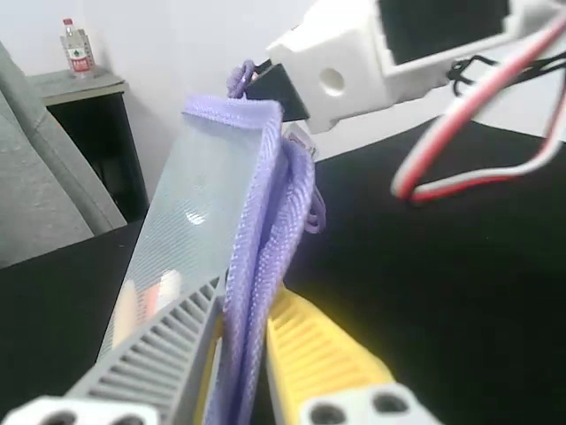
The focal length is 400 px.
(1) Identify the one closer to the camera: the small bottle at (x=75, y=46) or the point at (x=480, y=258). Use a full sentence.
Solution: Comparing how far the small bottle at (x=75, y=46) and the point at (x=480, y=258) are from the camera, the nearer is the point at (x=480, y=258).
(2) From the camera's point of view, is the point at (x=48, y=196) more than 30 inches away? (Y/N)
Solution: N
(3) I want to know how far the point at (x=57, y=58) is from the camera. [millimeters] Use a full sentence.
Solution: In camera coordinates, the point at (x=57, y=58) has a depth of 1647 millimeters.
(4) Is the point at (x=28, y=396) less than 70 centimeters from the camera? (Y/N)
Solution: Y
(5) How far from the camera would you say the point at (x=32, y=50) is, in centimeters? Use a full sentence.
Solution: Looking through the camera, the point at (x=32, y=50) is about 158.9 centimeters away.
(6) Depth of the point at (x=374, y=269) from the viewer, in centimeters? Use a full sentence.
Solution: The depth of the point at (x=374, y=269) is 35.1 centimeters.
